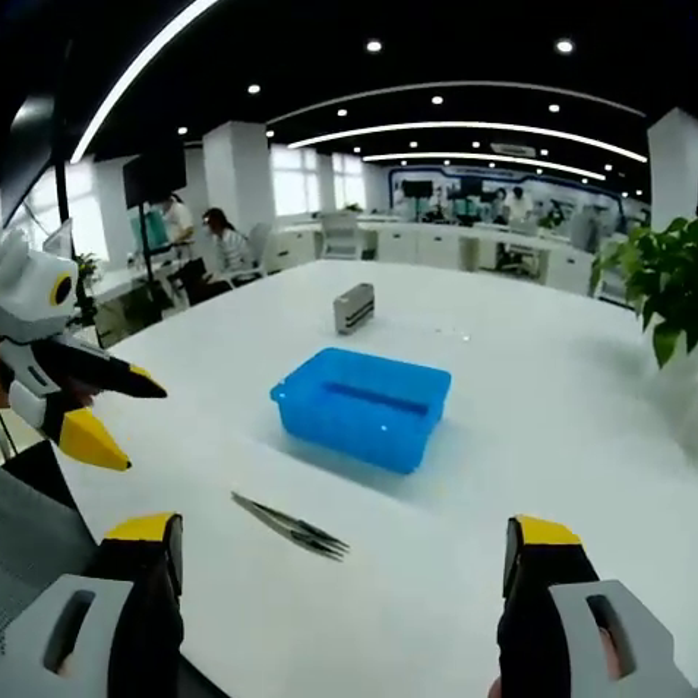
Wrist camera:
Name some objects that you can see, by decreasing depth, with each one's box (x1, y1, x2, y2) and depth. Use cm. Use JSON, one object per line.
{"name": "black monitor", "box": [402, 180, 433, 199], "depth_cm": 485.2}
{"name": "black monitor", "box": [459, 177, 483, 198], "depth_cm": 458.7}
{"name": "gray mesh chair", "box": [320, 211, 364, 260], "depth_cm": 293.9}
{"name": "green potted plant", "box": [72, 253, 100, 326], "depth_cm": 208.1}
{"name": "black monitor", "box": [123, 143, 187, 208], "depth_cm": 133.4}
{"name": "gray metal box", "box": [334, 282, 375, 335], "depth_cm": 55.9}
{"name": "blue plastic basket", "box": [271, 348, 451, 474], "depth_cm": 36.1}

